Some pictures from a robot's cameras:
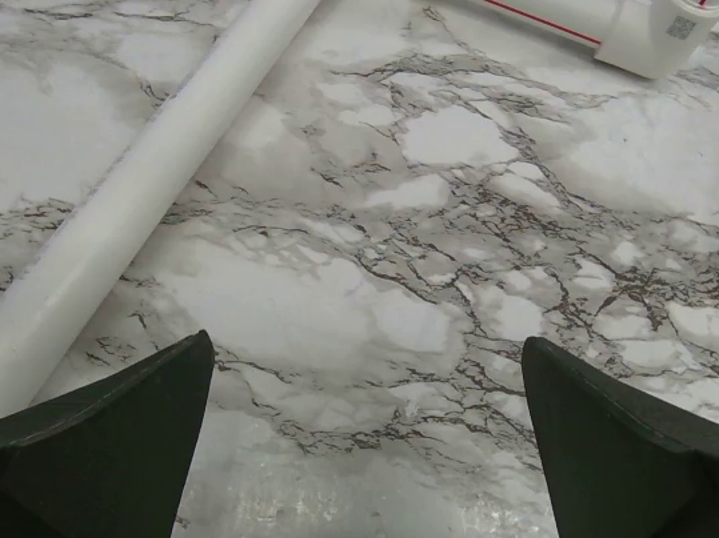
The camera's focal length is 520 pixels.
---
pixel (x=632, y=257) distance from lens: 235 mm
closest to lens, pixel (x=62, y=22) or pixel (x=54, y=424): pixel (x=54, y=424)
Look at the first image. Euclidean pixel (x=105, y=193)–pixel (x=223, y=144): 64 mm
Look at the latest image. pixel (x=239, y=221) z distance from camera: 221 mm
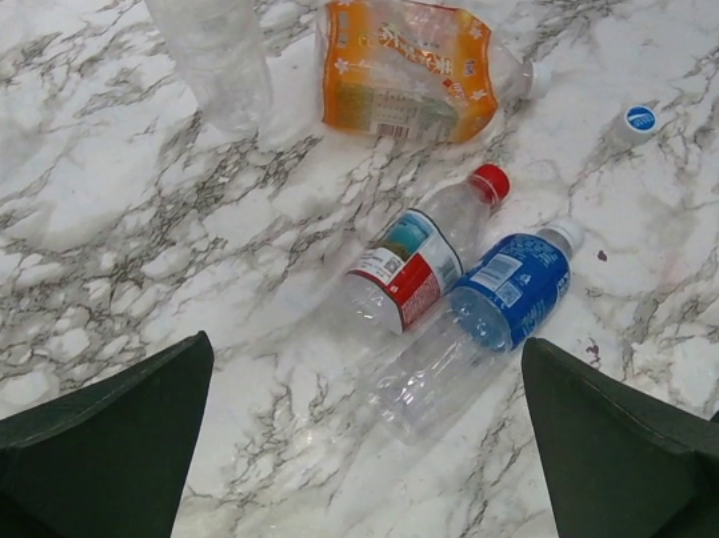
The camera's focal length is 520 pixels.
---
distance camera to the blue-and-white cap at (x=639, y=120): 444 mm
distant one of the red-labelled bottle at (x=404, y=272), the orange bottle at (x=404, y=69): the orange bottle
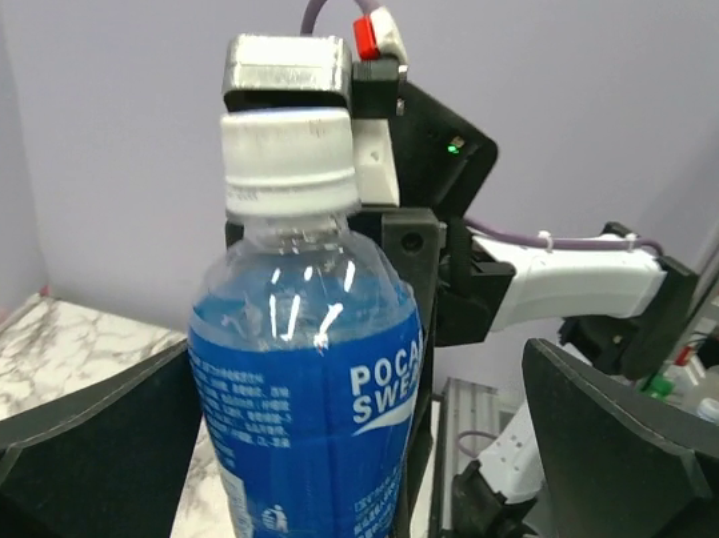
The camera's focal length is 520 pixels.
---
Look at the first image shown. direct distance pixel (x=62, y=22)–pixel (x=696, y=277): 328 mm
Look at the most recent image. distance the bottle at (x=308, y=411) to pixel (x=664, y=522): 67 mm
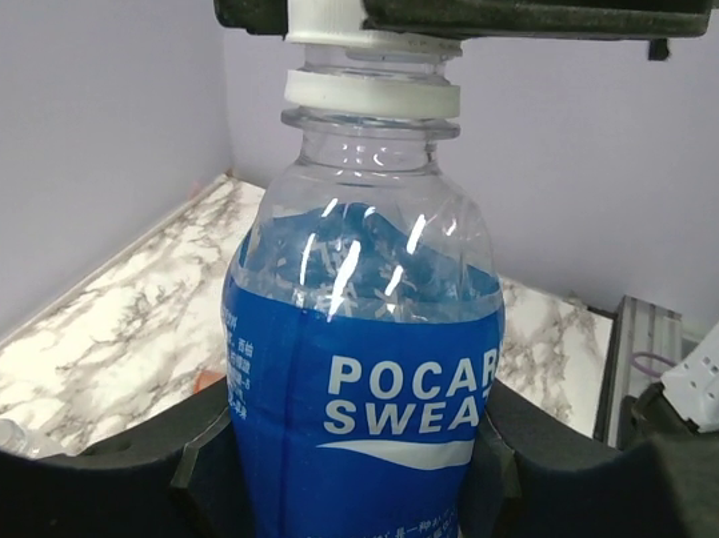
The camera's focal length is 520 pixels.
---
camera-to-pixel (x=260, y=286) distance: 85 mm
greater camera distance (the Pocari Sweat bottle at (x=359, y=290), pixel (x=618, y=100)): pixel (x=618, y=100)
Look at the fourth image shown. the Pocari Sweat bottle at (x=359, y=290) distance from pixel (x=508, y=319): 737 mm
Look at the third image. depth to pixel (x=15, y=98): 798 mm
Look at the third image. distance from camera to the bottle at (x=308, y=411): 110 mm
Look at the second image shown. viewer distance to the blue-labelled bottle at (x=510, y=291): 340 mm
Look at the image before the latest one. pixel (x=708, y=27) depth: 586 mm
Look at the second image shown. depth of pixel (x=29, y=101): 489 mm
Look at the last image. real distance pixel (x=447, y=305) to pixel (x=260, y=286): 30 mm
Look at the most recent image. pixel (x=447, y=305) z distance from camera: 83 mm
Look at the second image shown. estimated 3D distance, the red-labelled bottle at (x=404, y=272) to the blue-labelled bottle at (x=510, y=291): 71 mm
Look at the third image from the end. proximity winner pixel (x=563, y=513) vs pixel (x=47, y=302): pixel (x=563, y=513)
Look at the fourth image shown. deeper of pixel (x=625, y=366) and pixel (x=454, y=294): pixel (x=625, y=366)
